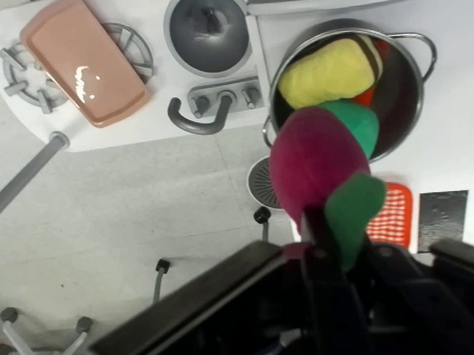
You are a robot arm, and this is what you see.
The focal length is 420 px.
### Is the yellow plush located at (339, 71) narrow enough for the robot's fingers, which open to 7.7 cm?
yes

### In camera-relative terms, what left/right, up/down and forward/back movement carries the green round plush located at (359, 118) to the position of the yellow plush located at (339, 71)? Measure in centimeters.
left by 1.9 cm / up by 3.2 cm / back by 1.7 cm

### For horizontal centring in the photo, must the pot located at (397, 102) travel left or right?
left

